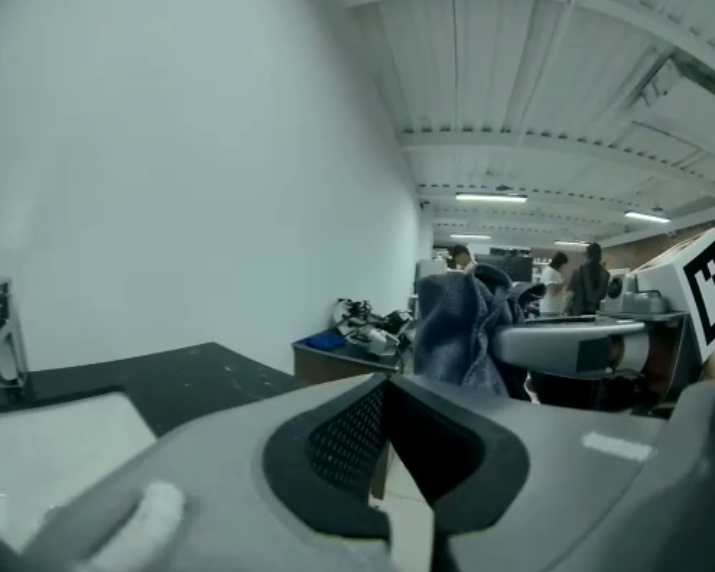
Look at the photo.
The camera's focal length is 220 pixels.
From where this photo was taken, how far away is pixel (x=419, y=236) in centimetres? Number only.
Answer: 413
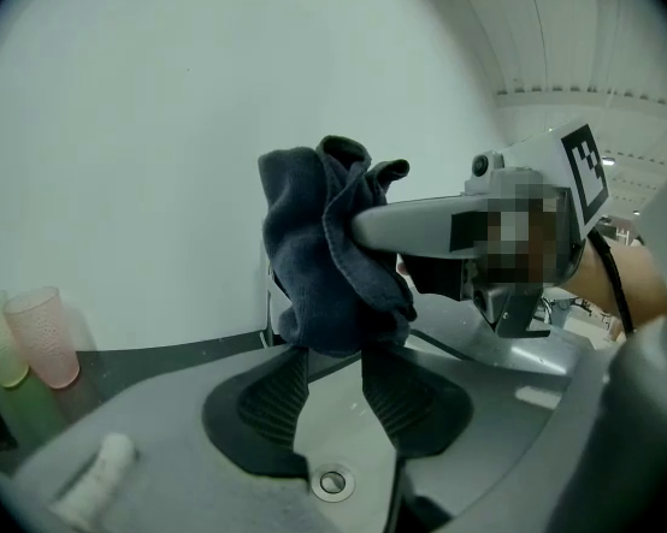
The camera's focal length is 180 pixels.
From where this photo was taken, how far away is pixel (x=476, y=202) in centimetres? Number only.
Answer: 8
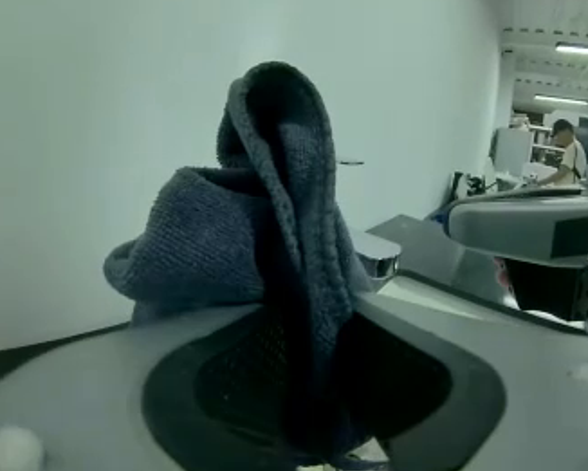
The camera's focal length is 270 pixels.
From where this photo was taken, how far away is pixel (x=65, y=107) in centimetres? Number only.
Answer: 15
